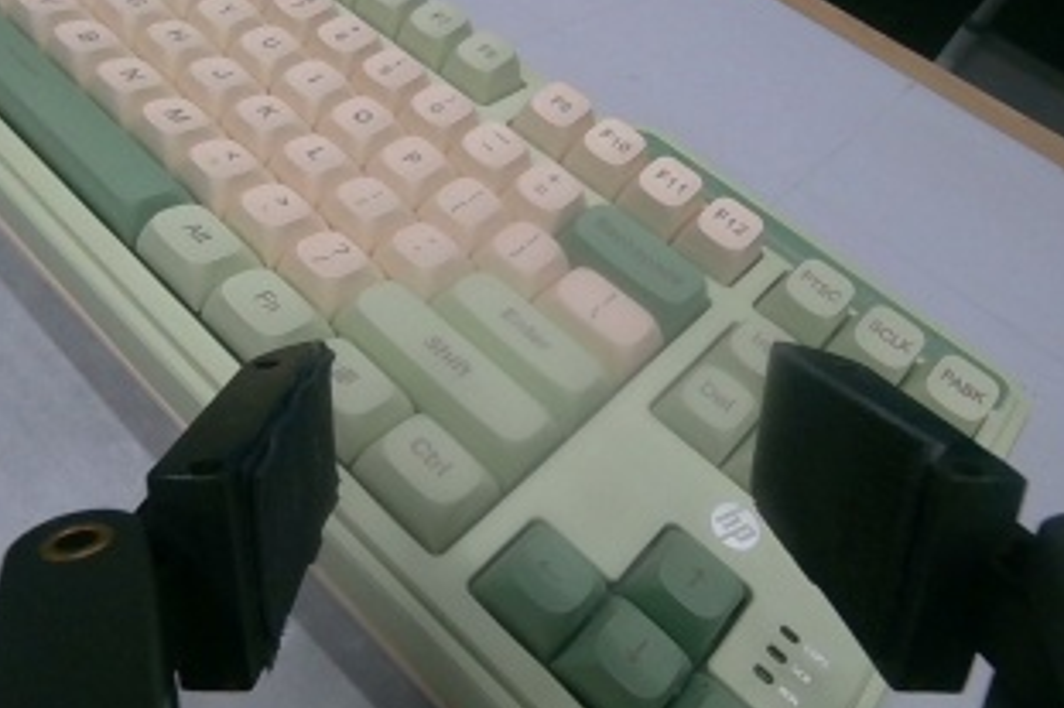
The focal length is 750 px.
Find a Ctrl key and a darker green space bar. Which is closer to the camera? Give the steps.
Ctrl key: at (422, 473), depth ≈ 13.4 cm
Darker green space bar: at (94, 155), depth ≈ 16.3 cm
Depths: 13.4 < 16.3
Closer to the camera: Ctrl key
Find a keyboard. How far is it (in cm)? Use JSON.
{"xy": [278, 159], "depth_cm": 17.8}
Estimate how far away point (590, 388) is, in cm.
15.4
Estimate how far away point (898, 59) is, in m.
0.406
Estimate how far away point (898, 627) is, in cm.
7.4
